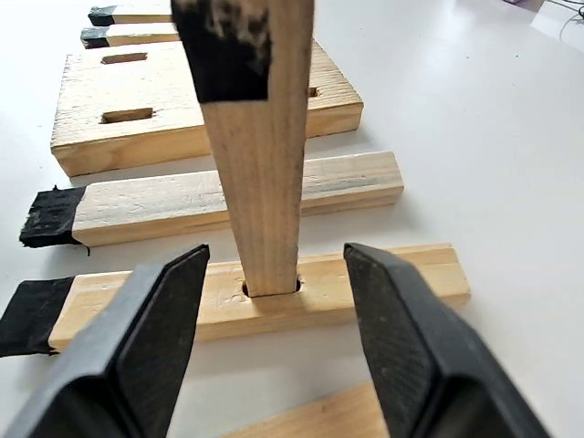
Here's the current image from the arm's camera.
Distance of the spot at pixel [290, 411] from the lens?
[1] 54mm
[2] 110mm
[2]
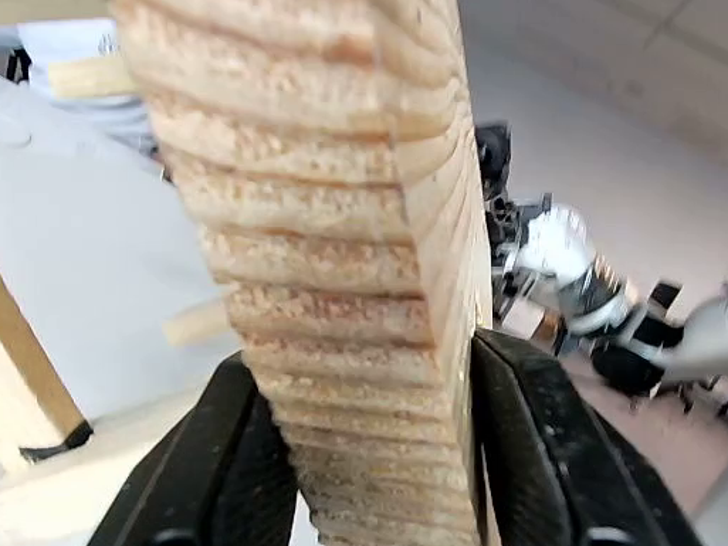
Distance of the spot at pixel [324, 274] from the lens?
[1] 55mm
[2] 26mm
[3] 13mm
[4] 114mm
[1]
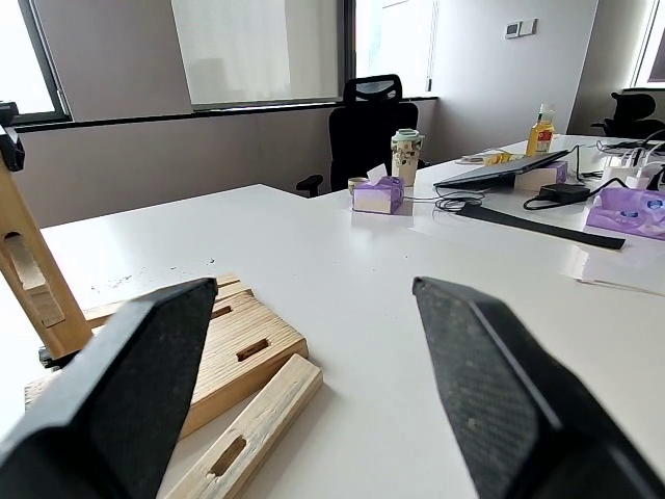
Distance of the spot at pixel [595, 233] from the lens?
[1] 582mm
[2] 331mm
[1]
